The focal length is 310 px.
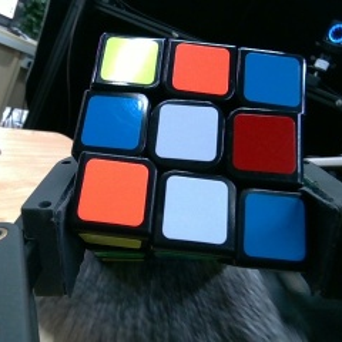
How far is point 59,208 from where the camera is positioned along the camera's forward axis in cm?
7.3

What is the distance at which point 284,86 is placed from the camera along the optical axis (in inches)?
3.40

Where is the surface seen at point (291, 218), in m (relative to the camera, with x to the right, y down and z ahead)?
(0.030, 0.012, 0.080)

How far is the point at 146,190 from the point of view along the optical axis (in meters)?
0.079

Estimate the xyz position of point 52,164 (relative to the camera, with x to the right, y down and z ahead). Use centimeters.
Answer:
(-19.8, -1.1, 50.2)

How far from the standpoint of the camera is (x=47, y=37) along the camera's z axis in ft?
4.707

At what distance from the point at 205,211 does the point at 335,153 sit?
1230 millimetres

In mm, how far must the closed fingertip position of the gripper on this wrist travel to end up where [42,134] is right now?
573

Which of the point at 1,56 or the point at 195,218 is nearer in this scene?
the point at 195,218

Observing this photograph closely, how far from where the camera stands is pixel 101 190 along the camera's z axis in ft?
0.257

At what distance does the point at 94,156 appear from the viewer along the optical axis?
0.266 ft

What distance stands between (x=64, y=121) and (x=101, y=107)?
1.550 meters

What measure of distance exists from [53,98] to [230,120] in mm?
1521

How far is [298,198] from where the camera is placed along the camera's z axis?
0.082 metres

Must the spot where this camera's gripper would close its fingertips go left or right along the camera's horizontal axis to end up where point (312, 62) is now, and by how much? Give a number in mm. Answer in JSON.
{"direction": "right", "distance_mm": 524}

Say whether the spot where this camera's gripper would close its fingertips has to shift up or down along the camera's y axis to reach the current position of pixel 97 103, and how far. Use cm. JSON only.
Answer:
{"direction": "up", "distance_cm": 2.6}

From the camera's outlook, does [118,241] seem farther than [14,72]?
No

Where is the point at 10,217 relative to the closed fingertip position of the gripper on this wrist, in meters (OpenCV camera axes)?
(-0.175, 0.043, 0.207)

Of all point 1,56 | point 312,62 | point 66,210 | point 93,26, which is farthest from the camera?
point 1,56

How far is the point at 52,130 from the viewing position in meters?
1.516

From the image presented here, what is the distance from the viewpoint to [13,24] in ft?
6.348

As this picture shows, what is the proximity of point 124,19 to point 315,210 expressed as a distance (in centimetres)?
145.7

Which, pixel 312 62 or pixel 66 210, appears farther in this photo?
pixel 312 62

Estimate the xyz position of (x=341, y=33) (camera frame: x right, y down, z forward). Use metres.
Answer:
(0.602, -0.488, 1.135)

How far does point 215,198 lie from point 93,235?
3.3 centimetres

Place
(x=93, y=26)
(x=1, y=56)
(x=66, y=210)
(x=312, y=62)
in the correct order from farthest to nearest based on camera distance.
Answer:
(x=1, y=56) > (x=93, y=26) > (x=312, y=62) > (x=66, y=210)
